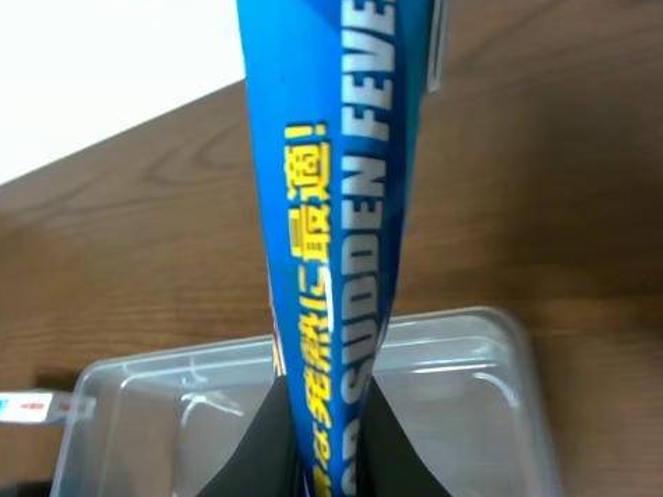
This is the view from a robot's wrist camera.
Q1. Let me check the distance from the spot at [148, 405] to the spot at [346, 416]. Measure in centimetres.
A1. 36.8 cm

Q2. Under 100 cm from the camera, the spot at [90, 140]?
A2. yes

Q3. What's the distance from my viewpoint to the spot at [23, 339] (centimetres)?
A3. 56.9 cm

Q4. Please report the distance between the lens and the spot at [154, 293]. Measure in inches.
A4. 19.0 in

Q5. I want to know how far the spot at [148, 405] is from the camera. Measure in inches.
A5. 15.0 in

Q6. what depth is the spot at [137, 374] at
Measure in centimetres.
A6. 34.4 cm

